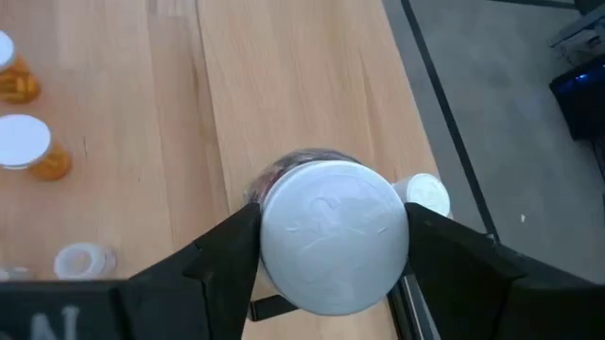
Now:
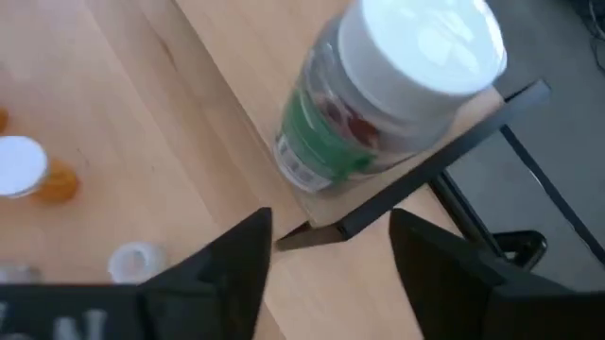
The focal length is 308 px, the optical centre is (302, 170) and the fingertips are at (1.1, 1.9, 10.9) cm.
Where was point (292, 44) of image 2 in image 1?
[287, 129]
